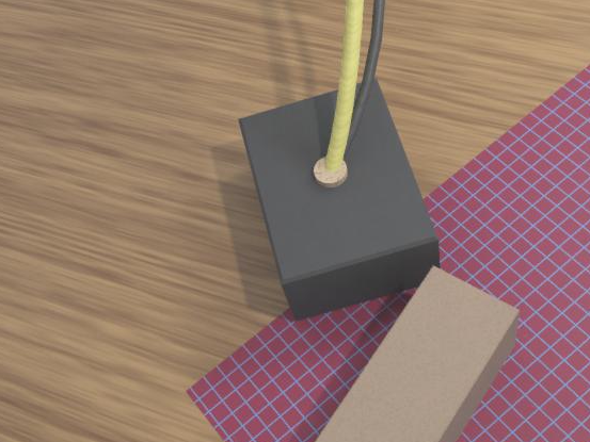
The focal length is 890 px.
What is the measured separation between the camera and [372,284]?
21.71 inches

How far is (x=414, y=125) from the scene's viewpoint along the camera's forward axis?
0.633 metres

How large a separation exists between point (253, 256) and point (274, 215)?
0.064m

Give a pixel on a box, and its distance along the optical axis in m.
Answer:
[416,394], 0.482 m

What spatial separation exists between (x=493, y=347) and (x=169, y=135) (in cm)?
29.7

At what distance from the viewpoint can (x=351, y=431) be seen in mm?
477

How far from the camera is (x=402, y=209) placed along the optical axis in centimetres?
53.4

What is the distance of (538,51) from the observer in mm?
647

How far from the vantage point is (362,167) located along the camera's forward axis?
0.552 metres

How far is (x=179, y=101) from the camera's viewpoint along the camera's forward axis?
67.8 centimetres

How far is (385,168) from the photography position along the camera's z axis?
0.549m

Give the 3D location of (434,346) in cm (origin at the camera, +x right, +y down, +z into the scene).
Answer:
(7.6, 6.9, 49.3)

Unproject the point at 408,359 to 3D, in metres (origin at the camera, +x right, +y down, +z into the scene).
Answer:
(0.062, 0.076, 0.492)

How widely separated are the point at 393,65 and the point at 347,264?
0.203 meters
